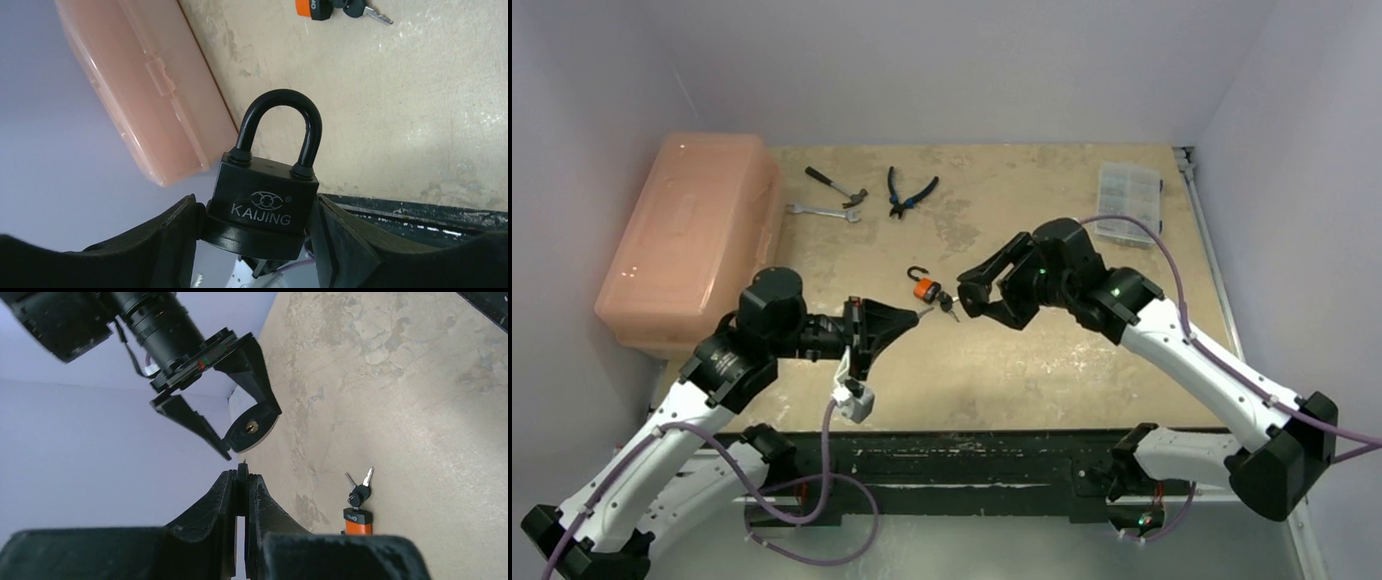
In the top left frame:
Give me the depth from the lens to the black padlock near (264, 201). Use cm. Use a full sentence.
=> From the lens, the black padlock near (264, 201) is about 13.2 cm away.
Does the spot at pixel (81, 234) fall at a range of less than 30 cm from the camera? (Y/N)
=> N
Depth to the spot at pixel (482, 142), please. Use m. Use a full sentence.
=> The spot at pixel (482, 142) appears at a camera distance of 0.245 m.
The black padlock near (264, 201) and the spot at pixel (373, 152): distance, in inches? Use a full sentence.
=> The black padlock near (264, 201) and the spot at pixel (373, 152) sit about 10.4 in from each other.
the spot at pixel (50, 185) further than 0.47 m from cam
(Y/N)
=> Y
